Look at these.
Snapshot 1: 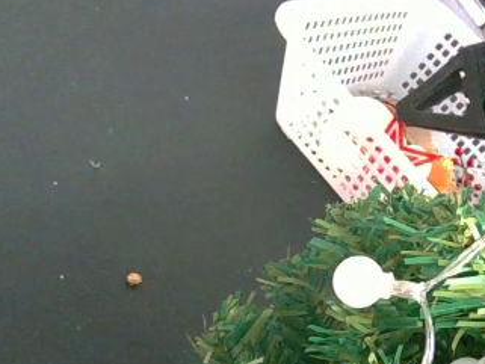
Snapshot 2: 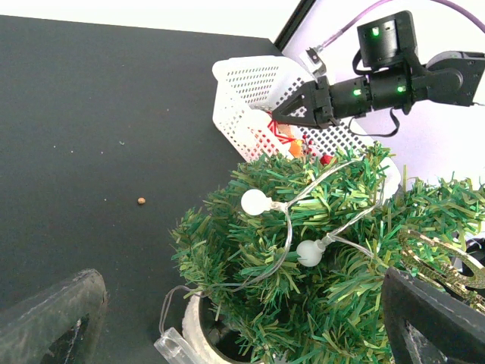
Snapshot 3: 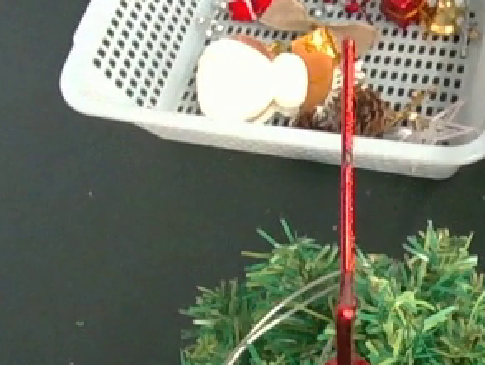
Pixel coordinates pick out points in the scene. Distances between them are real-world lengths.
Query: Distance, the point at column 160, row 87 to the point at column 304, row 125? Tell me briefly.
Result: approx 15 cm
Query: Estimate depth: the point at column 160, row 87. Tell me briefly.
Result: Depth: 62 cm.
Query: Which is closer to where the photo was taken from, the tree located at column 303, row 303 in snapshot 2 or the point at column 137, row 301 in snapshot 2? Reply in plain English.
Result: The tree located at column 303, row 303 in snapshot 2, it seems.
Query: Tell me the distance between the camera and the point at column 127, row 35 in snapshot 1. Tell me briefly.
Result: It's roughly 56 cm from the lens.
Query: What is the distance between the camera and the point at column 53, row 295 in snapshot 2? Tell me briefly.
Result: Roughly 7 cm.
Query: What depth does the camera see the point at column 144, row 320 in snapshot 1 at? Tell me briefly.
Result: 39 cm or so.
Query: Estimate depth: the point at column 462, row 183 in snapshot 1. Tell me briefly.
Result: Around 60 cm.
